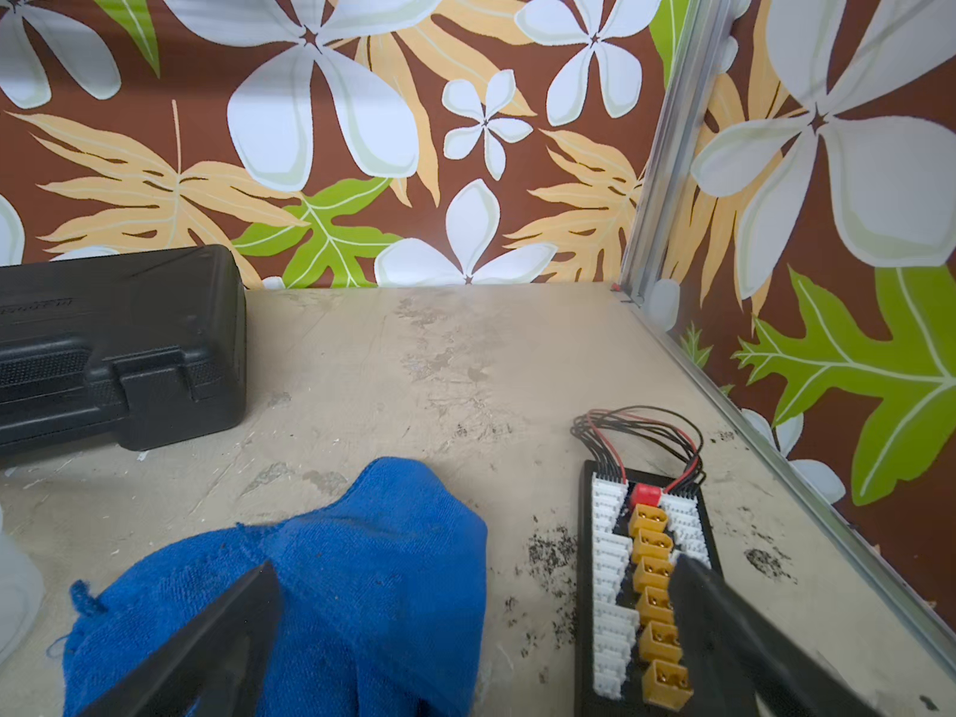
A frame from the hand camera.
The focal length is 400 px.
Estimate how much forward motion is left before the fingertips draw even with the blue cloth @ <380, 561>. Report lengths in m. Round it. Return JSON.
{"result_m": 0.06}
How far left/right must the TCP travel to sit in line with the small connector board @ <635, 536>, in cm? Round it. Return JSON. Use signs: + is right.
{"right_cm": 9}
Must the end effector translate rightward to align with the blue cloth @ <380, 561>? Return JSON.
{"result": false}
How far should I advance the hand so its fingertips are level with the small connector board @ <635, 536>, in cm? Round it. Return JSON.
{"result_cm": 9}
